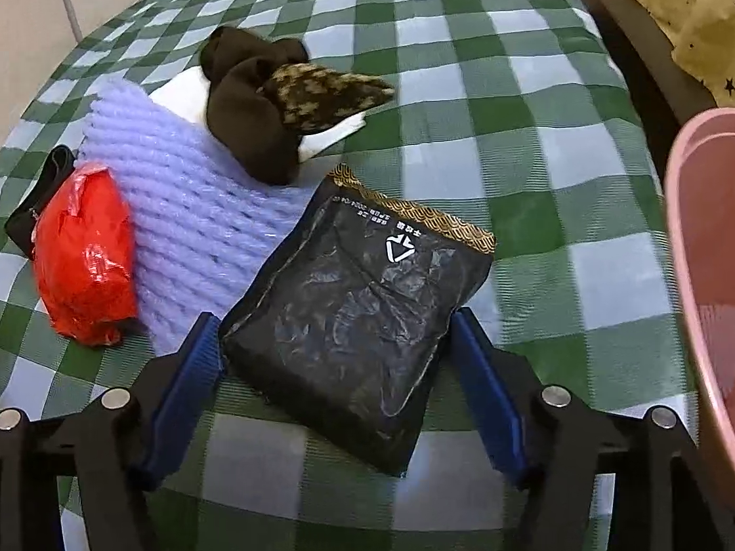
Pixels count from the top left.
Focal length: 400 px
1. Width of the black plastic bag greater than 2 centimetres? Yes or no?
Yes
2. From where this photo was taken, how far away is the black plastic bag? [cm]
11.0 centimetres
